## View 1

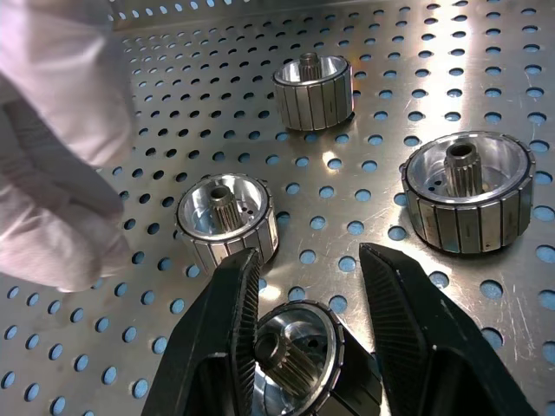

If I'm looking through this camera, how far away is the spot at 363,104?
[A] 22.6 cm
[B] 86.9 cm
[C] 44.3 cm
A
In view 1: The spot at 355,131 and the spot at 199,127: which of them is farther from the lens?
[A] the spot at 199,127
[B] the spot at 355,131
A
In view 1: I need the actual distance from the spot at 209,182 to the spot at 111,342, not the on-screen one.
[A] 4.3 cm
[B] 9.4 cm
B
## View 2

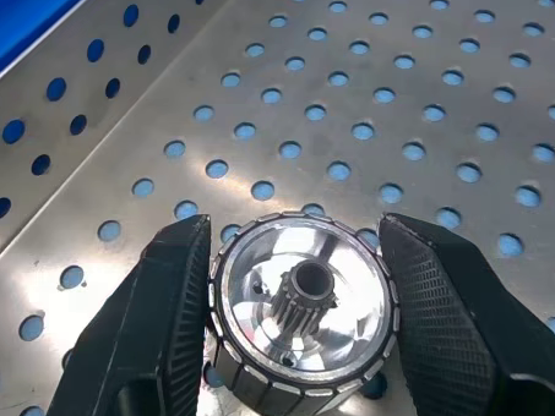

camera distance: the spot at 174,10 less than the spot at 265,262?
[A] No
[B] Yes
A
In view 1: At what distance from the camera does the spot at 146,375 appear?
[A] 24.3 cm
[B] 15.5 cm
B
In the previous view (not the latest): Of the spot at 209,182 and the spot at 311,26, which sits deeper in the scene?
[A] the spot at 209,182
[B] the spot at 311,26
B
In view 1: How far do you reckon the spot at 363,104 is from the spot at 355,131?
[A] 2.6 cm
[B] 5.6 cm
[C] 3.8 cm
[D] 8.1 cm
A
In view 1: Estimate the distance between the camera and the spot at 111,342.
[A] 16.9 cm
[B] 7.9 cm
A
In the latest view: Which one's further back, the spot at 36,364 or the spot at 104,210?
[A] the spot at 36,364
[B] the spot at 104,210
B
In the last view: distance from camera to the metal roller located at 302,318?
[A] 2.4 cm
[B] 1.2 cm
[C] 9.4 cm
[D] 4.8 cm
C
